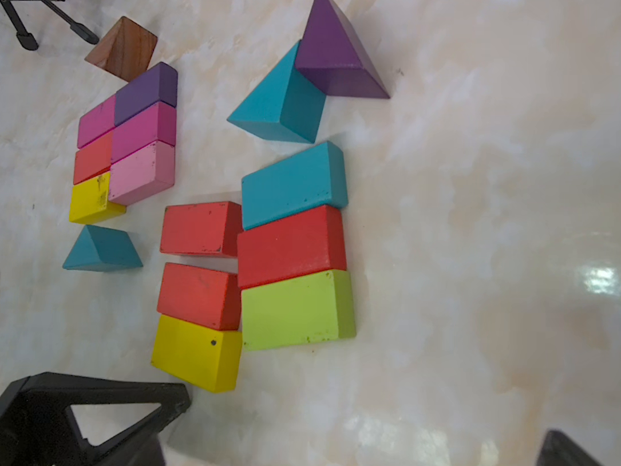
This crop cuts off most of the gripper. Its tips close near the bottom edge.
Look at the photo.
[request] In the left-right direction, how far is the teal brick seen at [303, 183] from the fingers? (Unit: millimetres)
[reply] 25 to the left
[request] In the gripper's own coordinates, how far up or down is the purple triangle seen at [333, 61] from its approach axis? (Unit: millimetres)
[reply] 77 up
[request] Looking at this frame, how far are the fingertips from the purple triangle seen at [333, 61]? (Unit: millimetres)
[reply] 153
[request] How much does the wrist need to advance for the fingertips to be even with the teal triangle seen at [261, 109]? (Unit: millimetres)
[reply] 142
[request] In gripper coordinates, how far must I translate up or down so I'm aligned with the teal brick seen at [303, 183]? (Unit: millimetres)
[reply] 24 up
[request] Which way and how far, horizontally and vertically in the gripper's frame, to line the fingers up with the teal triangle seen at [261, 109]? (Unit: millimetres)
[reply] 47 to the left / 56 up
